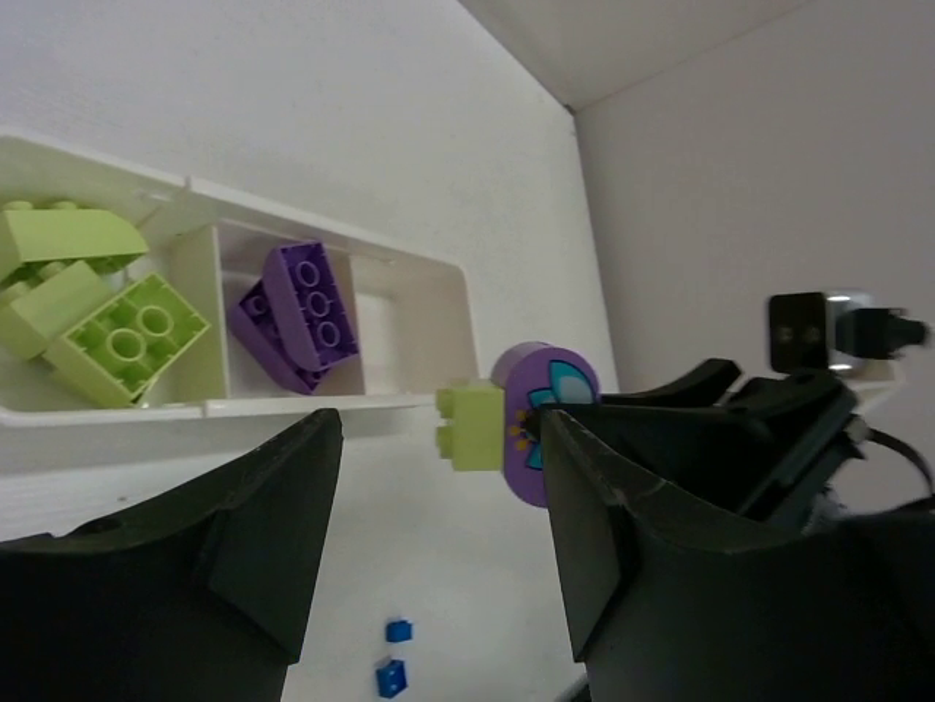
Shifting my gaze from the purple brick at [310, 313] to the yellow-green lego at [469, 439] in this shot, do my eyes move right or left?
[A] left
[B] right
B

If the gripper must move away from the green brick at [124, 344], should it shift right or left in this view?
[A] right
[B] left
A

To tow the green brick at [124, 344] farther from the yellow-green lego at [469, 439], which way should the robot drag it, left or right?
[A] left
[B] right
A

